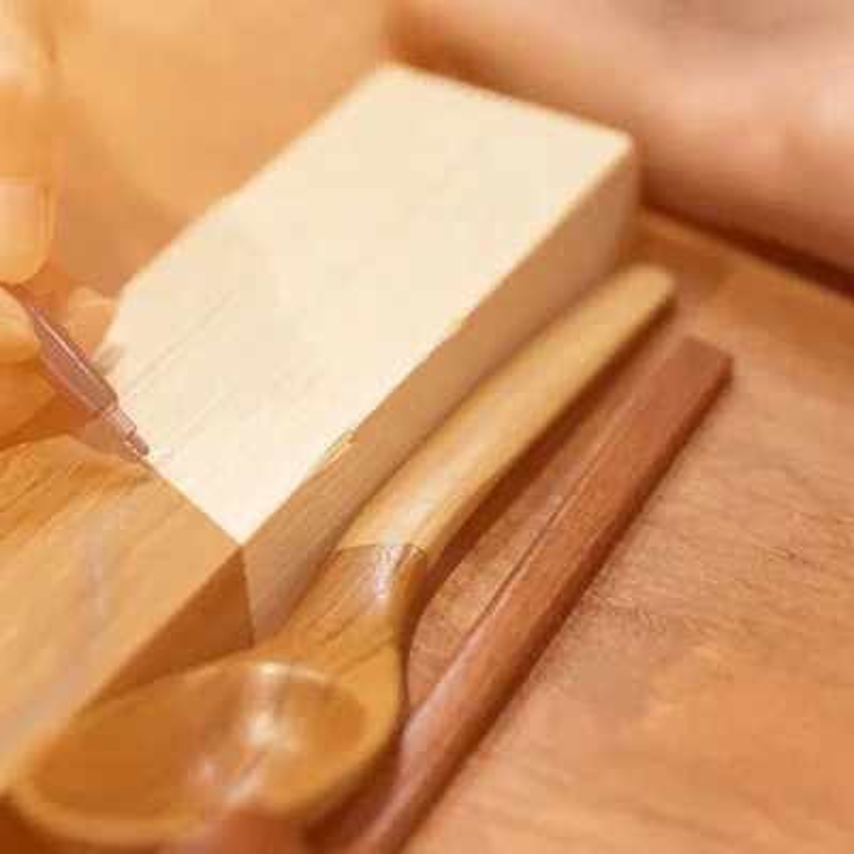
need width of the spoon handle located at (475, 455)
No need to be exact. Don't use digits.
twelve millimetres
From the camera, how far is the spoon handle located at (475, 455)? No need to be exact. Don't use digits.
three hundred seventy-eight millimetres
